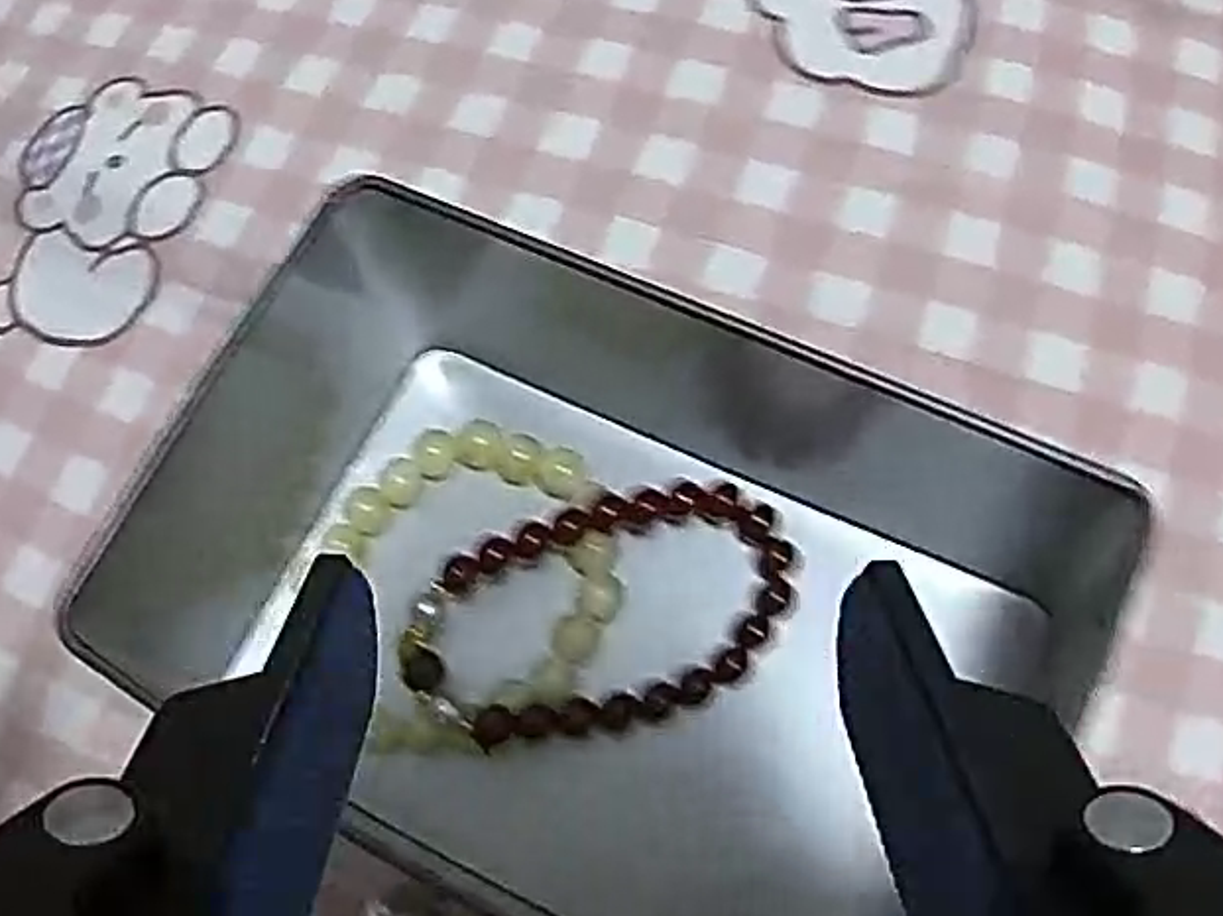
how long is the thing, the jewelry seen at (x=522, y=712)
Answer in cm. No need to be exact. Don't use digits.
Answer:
Eight centimetres.
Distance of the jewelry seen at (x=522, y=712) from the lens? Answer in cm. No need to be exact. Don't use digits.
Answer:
Twenty-two centimetres.
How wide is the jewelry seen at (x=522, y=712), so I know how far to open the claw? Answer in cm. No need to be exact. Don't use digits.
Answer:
Four centimetres.
